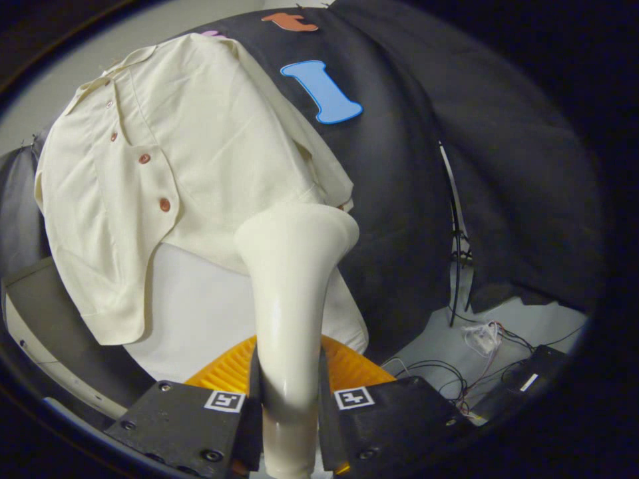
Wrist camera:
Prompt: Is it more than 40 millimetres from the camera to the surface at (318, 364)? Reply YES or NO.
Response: YES

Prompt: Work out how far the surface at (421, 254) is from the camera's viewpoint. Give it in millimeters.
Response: 729

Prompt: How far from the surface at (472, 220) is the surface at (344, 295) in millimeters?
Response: 730

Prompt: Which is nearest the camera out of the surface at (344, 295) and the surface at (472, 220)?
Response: surface at (344, 295)

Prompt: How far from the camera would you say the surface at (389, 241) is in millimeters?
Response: 654

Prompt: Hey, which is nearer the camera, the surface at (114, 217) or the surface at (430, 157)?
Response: surface at (114, 217)

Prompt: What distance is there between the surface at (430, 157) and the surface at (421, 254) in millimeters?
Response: 389

